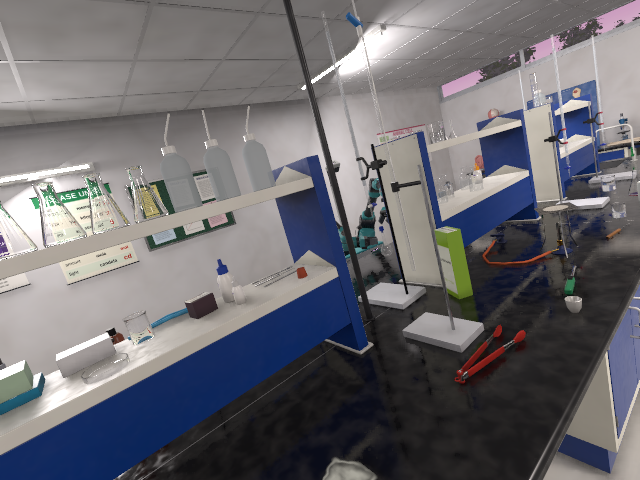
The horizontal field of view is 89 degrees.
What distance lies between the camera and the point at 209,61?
94.14 inches

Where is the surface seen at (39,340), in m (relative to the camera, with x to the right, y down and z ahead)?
(-2.274, 0.815, 2.628)

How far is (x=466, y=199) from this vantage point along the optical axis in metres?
1.532

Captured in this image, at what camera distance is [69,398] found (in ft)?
2.079

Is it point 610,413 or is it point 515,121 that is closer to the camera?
point 610,413

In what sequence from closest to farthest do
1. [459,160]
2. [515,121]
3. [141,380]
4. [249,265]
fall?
[141,380]
[515,121]
[249,265]
[459,160]

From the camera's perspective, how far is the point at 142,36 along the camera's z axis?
1.840m

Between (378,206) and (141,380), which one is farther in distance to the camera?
(378,206)

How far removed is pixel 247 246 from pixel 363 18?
96.33 inches

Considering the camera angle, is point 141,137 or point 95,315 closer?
point 95,315

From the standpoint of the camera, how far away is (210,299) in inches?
36.09

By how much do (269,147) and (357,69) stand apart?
1.320 meters

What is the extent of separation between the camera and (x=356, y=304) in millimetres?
1067

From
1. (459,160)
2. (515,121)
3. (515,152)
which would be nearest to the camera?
(515,121)

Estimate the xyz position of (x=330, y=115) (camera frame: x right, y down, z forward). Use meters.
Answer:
(0.145, -1.715, 4.466)

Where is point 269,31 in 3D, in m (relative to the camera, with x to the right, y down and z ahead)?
(-0.342, -1.411, 2.194)

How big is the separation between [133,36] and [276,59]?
3.814 feet

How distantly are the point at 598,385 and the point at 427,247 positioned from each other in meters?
0.830

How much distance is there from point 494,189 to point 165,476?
5.701ft

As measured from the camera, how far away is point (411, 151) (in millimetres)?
1314

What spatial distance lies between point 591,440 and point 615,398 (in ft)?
0.738

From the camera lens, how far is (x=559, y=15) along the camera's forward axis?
12.082ft

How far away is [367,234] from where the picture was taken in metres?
2.814
